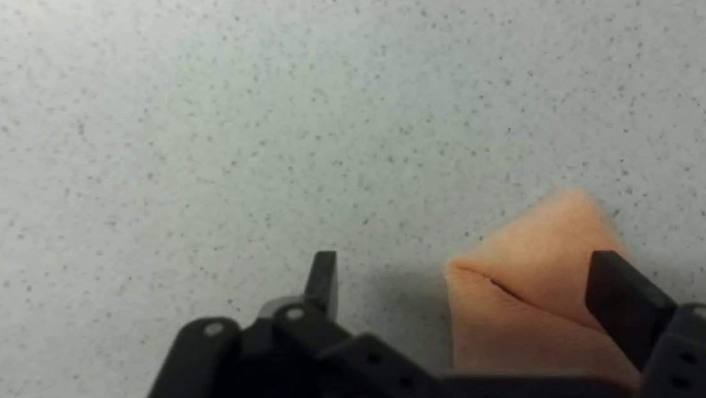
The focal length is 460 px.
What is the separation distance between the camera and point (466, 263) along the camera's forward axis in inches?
7.74

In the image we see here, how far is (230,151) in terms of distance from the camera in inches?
7.74

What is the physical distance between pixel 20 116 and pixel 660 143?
0.27 m

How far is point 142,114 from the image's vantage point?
7.71 inches

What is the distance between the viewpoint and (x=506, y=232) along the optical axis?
19.5cm

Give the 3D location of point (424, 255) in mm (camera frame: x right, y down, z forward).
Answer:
(31, 25, 199)

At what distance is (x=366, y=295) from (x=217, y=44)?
122 millimetres

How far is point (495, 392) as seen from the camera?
0.292 ft

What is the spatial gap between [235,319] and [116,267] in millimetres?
56

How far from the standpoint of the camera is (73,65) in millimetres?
195

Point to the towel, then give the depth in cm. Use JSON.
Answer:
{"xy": [531, 246], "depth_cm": 19.0}

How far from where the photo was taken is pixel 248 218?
20.0cm

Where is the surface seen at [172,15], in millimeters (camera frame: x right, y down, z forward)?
(-72, -73, 190)

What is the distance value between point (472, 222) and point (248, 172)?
98 millimetres

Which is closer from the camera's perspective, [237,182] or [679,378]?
[679,378]

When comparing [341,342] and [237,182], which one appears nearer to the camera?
[341,342]

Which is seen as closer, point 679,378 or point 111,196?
point 679,378

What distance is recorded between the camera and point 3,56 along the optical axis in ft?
0.64
